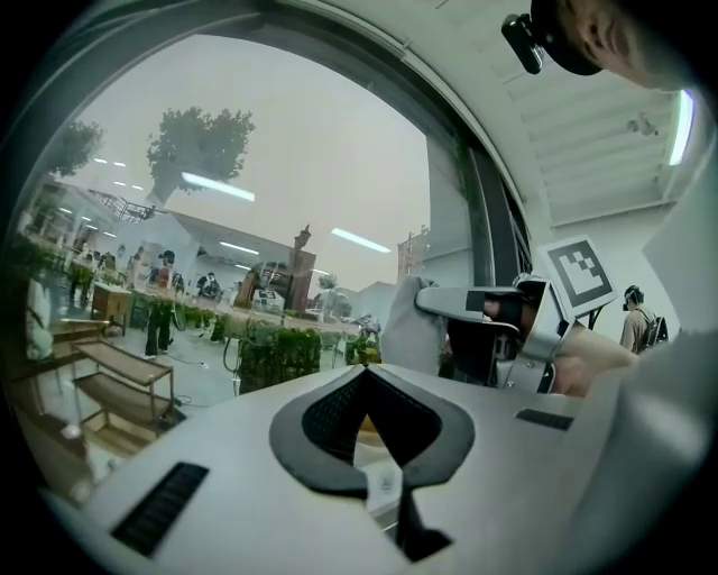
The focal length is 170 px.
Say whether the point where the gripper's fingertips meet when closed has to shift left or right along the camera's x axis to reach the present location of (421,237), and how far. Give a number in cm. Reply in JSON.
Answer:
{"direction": "right", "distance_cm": 27.0}

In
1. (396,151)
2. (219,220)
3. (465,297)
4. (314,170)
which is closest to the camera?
(465,297)

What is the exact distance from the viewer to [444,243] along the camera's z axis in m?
0.816

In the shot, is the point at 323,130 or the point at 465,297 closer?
the point at 465,297

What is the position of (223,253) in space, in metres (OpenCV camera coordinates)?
(-0.352, -0.079, 0.362)

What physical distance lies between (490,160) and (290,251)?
4.362ft

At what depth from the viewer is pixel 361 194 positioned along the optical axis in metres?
0.603

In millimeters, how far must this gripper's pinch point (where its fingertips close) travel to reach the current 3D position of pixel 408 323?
82

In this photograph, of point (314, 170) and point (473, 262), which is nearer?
point (314, 170)

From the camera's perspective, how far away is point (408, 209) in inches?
28.62

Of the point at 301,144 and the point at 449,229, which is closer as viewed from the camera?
the point at 301,144

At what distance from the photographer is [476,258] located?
0.818 metres

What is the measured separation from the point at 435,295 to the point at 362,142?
2.563 ft

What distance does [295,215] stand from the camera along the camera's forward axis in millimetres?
470

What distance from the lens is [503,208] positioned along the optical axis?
0.715m

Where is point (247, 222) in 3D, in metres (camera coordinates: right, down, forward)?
(-0.306, -0.165, 0.392)

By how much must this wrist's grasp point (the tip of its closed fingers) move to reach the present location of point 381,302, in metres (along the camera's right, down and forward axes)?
(0.066, 0.013, 0.487)

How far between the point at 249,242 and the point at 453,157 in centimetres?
143.1

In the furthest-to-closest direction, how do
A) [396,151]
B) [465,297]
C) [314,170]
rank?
[396,151]
[314,170]
[465,297]

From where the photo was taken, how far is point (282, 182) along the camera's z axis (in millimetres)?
451

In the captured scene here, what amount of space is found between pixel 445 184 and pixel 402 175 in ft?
1.237

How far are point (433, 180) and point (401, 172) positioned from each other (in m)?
0.260

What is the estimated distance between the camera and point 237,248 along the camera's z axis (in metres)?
0.379

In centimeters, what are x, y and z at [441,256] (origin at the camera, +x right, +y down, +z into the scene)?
(39.7, -13.6, 78.7)

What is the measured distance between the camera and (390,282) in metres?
0.633

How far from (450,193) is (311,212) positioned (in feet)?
2.887
